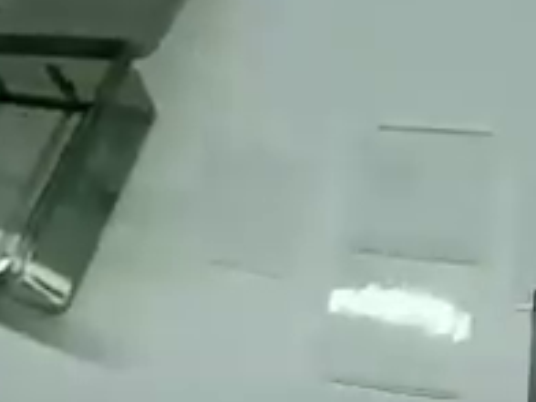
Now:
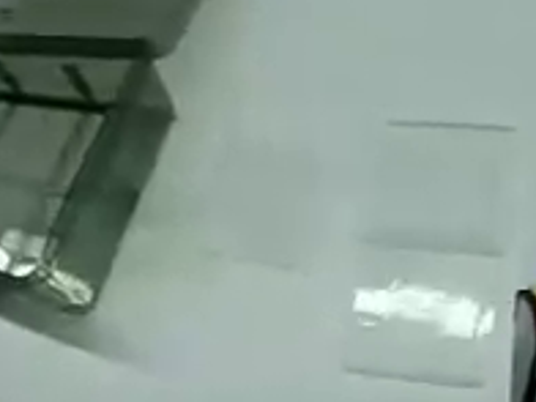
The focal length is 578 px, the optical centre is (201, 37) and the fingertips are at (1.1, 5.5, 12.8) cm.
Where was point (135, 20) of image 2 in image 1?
[117, 20]
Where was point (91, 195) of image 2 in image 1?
[67, 194]
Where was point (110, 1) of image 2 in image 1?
[94, 1]
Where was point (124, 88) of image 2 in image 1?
[102, 89]
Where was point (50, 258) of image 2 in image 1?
[25, 254]
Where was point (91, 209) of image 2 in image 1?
[67, 208]
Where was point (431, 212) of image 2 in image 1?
[412, 215]
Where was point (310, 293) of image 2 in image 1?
[288, 295]
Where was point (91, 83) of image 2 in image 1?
[74, 83]
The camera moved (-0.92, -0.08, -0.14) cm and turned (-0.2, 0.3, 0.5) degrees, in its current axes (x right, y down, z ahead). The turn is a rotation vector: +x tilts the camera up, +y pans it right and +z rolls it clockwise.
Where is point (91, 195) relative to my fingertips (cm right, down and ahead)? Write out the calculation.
Match in image 1: (67, 194)
Lens distortion: small
Without the rotation = (67, 194) rotated by (0.2, -0.3, -0.5) degrees = (65, 193)
Shift in x = 65 - 91 = -26 px
Pixels from centre = 65 - 201 = -136 px
Depth = (focal length · move right - pixels from centre · move ahead) / shift = (578 · (-0.92) - (-136) · (-0.14)) / (-26) = (-531.76 - 19.04) / (-26) = -550.8 / (-26) = 21.2 cm
Right of the camera ≈ -4.2 cm
Down from the camera ≈ 6.0 cm
From the fingertips = (right, down, depth) - fingertips = (-4.2, 6.0, 21.2) - (1.1, 5.5, 12.8) = (-5.3, 0.5, 8.4) cm
Between the fingers? no
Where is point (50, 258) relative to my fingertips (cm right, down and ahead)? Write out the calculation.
Match in image 1: (25, 254)
Lens distortion: too large to triangulate
Depth by eye ≈ 18.9 cm
Right of the camera ≈ -5.4 cm
Down from the camera ≈ 7.8 cm
From the fingertips = (right, down, depth) - fingertips = (-5.4, 7.8, 18.9) - (1.1, 5.5, 12.8) = (-6.5, 2.3, 6.1) cm
Between the fingers? no
